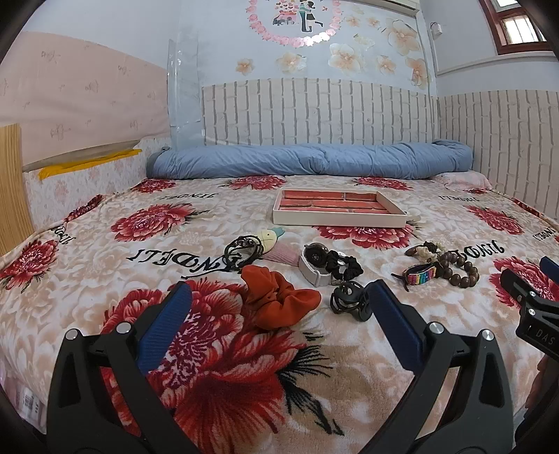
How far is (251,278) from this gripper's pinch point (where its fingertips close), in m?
0.106

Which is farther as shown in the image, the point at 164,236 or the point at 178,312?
the point at 164,236

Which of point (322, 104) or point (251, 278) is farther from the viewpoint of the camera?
point (322, 104)

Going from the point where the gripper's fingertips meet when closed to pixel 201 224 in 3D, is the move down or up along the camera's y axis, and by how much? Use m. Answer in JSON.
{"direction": "up", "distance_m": 0.029}

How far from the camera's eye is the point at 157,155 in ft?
3.580

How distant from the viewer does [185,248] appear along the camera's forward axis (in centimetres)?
39.7

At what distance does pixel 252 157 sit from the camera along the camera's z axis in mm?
1063

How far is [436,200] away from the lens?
2.217 ft

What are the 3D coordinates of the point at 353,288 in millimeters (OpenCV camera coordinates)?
(88, 78, 237)

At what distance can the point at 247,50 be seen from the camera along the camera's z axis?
45.87 inches

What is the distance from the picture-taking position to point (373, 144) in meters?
1.396

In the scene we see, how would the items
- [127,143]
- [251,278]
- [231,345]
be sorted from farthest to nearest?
[127,143] → [251,278] → [231,345]

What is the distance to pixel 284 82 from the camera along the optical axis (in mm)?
1261

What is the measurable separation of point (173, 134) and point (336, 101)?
119.1 centimetres

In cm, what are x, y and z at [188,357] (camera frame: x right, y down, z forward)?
(-9.1, 13.6, 17.2)

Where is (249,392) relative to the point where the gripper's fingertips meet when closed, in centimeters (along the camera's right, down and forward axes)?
(-2.5, 11.2, 1.1)

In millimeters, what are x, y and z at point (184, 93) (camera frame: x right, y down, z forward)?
(-691, -942, 1270)

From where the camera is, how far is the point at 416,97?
1214 millimetres

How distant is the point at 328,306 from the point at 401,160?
1.065 meters

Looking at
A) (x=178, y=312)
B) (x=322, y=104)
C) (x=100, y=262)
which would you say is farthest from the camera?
(x=322, y=104)

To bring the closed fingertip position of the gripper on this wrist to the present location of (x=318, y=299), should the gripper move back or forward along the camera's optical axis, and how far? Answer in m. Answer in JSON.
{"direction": "forward", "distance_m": 0.088}

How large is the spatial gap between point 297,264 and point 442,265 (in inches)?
10.11

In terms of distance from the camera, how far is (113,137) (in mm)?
763

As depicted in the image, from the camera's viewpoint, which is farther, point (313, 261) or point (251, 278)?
point (313, 261)

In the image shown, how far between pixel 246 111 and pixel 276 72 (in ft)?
1.154

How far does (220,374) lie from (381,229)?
0.458 m

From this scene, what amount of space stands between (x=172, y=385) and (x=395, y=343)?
0.189 m
